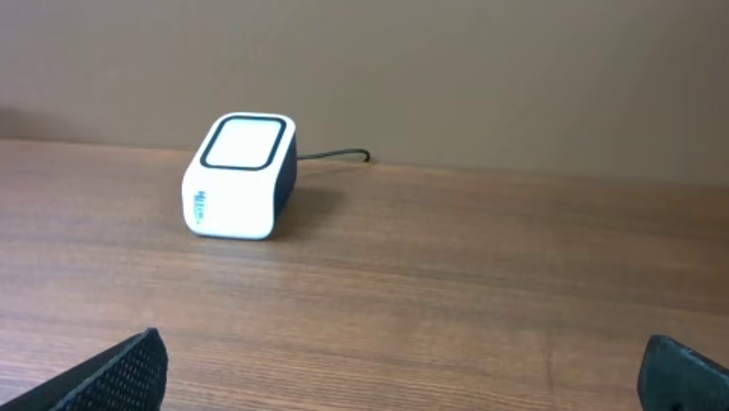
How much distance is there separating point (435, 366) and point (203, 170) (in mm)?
277

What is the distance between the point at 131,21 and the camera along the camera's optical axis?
617mm

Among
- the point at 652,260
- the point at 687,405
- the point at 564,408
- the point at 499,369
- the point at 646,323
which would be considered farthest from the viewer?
the point at 652,260

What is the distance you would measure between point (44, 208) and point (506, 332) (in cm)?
48.5

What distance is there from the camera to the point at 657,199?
53.7 cm

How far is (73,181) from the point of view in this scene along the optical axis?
1.961 ft

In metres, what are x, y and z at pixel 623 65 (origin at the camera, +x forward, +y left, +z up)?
(0.529, -0.296, 0.159)

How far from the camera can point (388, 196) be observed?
55.4cm

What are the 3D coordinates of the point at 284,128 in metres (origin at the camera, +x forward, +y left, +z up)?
(0.509, 0.081, 0.080)

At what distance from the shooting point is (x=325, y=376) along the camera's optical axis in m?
0.33

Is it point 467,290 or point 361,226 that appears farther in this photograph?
point 361,226

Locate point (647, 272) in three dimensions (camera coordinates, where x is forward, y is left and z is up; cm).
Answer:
(41.8, -25.1, -5.9)

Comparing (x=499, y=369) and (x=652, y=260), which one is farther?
(x=652, y=260)

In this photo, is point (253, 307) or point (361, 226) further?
point (361, 226)

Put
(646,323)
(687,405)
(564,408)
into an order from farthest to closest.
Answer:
(646,323), (564,408), (687,405)

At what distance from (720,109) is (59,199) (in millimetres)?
751

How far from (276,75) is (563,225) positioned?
382 millimetres

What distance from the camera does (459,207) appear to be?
530 mm

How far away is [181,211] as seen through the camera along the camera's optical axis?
53.0 centimetres

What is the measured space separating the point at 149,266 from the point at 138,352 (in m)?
0.39

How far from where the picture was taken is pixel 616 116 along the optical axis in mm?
556

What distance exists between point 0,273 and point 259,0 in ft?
1.23

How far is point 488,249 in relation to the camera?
45.7 centimetres
